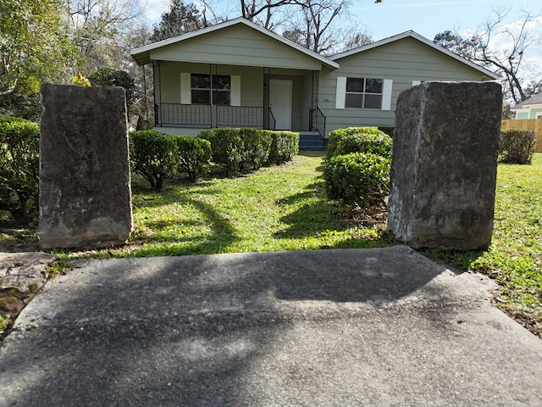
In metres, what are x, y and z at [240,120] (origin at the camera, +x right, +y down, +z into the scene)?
(-1.33, -3.55, 16.53)

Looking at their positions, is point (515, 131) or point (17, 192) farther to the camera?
point (515, 131)

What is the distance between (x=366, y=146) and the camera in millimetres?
6715

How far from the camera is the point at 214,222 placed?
17.4 ft

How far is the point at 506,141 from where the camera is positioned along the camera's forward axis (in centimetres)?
1240

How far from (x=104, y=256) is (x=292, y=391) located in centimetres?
231

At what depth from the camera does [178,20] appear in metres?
30.7

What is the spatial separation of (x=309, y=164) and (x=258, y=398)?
10.3m

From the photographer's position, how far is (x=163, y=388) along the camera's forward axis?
1789 mm

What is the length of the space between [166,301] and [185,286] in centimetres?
24

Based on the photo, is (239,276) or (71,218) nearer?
(239,276)

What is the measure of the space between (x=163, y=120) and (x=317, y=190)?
10130 mm

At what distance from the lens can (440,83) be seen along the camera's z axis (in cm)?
349

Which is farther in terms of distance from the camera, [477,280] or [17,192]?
[17,192]

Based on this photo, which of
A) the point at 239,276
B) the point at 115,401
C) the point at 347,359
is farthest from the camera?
the point at 239,276

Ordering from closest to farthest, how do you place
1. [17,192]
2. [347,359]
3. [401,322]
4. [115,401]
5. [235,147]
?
[115,401], [347,359], [401,322], [17,192], [235,147]

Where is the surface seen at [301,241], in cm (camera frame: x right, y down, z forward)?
(34, 41, 423)

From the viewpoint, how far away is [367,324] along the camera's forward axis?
237cm

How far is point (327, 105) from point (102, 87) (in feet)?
47.0

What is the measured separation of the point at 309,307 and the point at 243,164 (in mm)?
7248

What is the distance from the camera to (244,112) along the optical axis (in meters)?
16.6

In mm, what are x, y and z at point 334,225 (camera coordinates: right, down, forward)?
(844, 296, 5082)

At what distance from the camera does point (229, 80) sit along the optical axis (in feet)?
54.0
